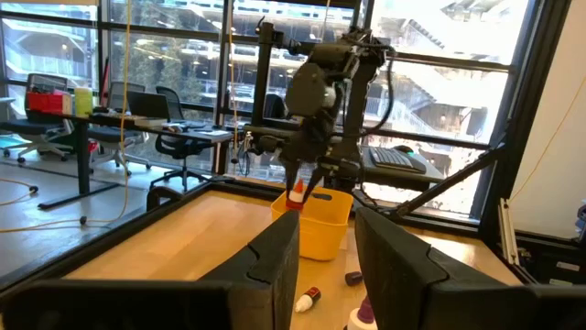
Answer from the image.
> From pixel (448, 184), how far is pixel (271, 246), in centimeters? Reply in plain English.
The real-world distance between pixel (448, 184) and pixel (271, 246) is approximately 72.3 cm.
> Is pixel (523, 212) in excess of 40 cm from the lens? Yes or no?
Yes.
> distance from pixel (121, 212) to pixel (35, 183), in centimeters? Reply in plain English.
As the crow flies, pixel (121, 212) to pixel (35, 183) is 108.4 cm.
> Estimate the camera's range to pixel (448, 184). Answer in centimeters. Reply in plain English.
Pixel (448, 184) has a depth from the camera of 69.7 cm.
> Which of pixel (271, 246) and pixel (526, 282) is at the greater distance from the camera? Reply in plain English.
Seen from the camera, of pixel (271, 246) and pixel (526, 282) the further one is pixel (526, 282).
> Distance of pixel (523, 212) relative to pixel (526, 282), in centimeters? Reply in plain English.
The straight-line distance between pixel (526, 282) and pixel (523, 212) is 29.9 cm.
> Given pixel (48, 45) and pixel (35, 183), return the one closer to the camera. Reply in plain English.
In the depth comparison of pixel (48, 45) and pixel (35, 183), the closer one is pixel (35, 183).
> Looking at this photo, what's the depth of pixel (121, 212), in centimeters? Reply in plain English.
The distance from the camera to pixel (121, 212) is 241.0 cm.
